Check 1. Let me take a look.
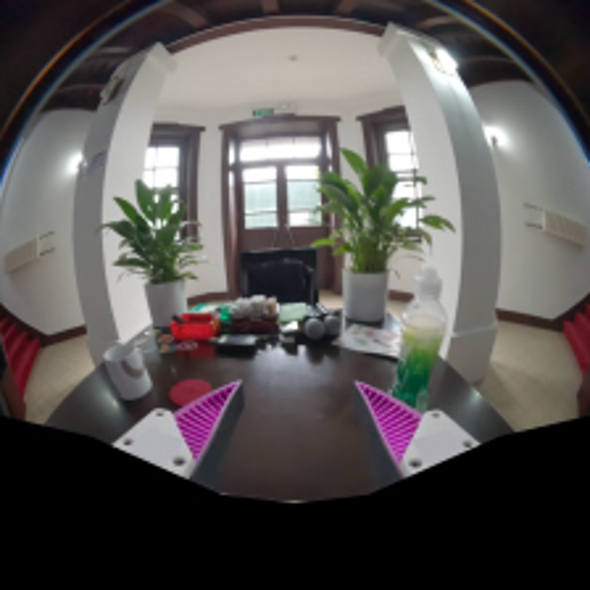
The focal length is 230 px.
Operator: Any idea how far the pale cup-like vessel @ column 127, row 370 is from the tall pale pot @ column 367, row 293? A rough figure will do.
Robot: approximately 2 feet
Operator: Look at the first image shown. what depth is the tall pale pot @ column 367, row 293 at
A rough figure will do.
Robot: approximately 2 feet
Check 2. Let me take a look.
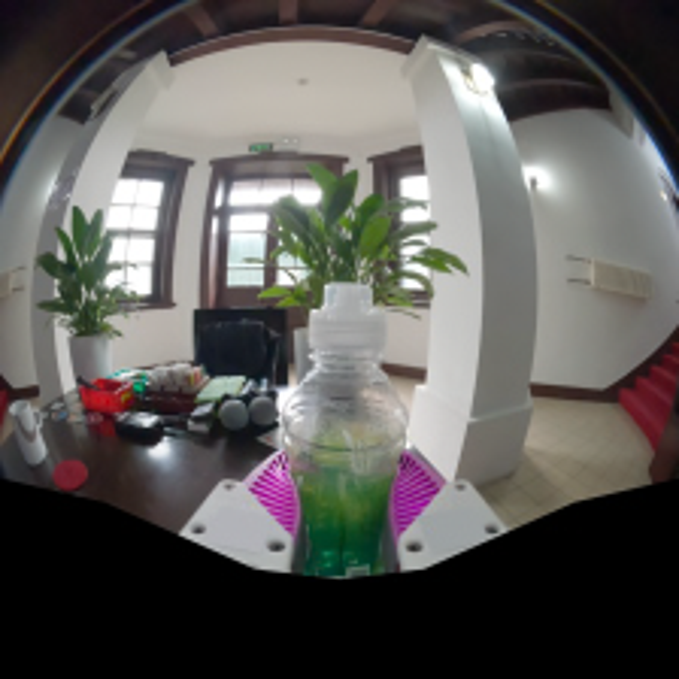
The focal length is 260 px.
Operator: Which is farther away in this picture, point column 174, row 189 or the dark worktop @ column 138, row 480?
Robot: point column 174, row 189
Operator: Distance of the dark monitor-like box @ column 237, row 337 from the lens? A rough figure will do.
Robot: approximately 3 feet
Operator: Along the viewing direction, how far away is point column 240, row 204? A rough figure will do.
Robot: approximately 10 feet
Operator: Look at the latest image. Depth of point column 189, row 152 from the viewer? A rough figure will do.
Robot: approximately 8 feet
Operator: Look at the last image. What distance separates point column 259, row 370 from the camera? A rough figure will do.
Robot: approximately 3 feet
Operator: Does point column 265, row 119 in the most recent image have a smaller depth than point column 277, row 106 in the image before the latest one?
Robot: yes
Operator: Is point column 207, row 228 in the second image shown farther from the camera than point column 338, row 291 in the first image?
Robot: no
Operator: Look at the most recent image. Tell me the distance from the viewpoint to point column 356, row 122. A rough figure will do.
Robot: approximately 8 feet
